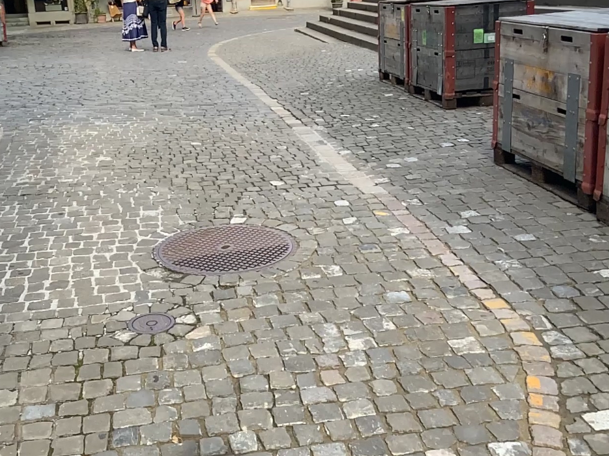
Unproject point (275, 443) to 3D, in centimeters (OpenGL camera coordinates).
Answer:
(-9, -65, -237)

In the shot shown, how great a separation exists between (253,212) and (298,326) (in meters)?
1.42

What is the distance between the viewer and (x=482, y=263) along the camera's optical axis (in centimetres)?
364

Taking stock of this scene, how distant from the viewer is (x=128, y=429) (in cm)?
244

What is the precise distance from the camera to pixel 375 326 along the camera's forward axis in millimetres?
3074

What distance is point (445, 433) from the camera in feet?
7.94

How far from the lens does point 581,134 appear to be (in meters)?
4.28

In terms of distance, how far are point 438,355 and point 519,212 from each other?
170 centimetres

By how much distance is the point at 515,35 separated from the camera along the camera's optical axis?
4.82 metres

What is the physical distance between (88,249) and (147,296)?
2.29 ft

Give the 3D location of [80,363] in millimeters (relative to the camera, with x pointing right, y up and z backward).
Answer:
(-814, -493, -2816)

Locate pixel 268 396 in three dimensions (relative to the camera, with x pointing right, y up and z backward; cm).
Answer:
(-12, -56, -262)

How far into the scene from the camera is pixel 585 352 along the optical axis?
9.40 feet

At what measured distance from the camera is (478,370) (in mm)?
2760

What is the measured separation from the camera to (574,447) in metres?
2.36
